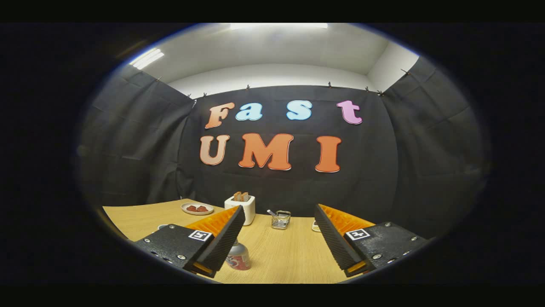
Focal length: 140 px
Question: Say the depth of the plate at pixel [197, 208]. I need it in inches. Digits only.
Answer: 28.8

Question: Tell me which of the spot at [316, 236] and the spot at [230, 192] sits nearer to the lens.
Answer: spot at [316, 236]

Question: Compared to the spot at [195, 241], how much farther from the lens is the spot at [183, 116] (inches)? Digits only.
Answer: 38.7

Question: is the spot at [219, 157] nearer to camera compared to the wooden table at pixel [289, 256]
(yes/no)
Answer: no

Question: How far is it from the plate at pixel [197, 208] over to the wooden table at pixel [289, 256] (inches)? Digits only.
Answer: 25.8

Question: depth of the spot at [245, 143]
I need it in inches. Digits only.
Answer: 39.2

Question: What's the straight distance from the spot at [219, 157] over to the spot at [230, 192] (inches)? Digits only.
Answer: 12.3

